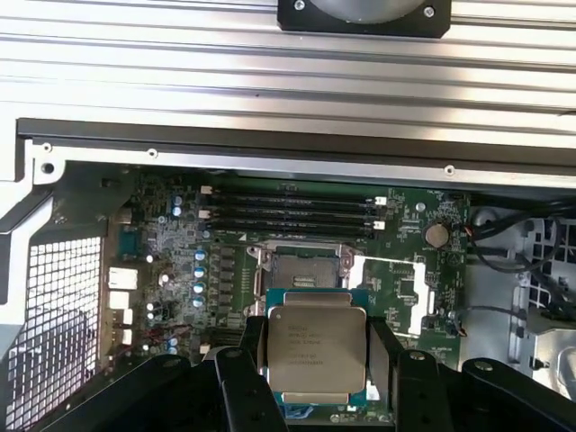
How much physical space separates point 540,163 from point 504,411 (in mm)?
116

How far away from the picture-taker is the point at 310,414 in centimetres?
32.0

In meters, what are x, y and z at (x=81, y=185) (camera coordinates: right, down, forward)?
(-0.119, -0.020, 0.203)

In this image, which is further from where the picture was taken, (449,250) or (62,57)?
(449,250)

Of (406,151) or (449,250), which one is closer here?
(406,151)

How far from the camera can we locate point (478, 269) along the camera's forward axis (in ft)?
1.09

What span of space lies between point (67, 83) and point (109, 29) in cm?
3.2

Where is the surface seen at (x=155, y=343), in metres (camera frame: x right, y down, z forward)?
(-0.120, 0.110, 0.317)

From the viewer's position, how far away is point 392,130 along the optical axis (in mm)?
163

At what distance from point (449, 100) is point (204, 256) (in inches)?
9.05

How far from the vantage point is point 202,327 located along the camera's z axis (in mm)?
317

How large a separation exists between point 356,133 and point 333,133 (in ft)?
0.04

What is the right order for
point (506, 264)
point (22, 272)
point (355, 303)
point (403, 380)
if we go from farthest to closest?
point (506, 264) > point (22, 272) > point (355, 303) > point (403, 380)

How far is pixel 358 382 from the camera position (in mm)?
152

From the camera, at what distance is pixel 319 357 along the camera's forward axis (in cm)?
15.3

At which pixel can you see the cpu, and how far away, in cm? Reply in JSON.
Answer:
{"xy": [317, 352], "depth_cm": 15.3}

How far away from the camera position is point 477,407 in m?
0.11

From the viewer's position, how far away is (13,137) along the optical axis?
0.16 meters
